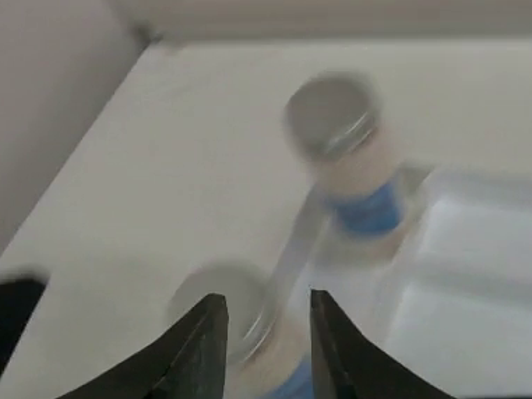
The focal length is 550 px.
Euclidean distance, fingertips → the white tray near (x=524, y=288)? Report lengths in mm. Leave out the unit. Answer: 294
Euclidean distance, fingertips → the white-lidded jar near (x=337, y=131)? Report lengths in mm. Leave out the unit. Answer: 198
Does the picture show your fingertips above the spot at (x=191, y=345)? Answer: yes
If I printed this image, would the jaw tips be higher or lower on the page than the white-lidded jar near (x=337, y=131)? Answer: lower
